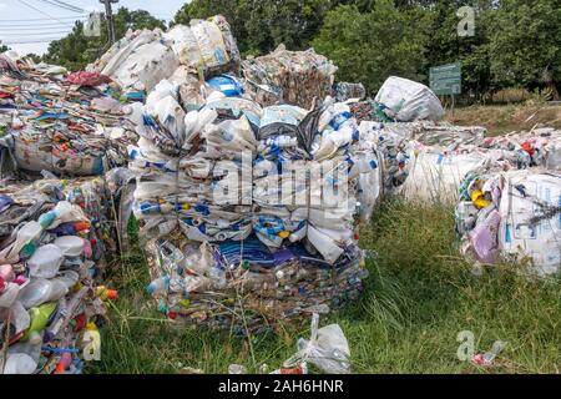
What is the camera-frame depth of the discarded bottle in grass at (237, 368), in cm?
205.5
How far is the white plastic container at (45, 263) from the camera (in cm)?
177.0
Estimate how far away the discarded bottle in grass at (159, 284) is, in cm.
240.6
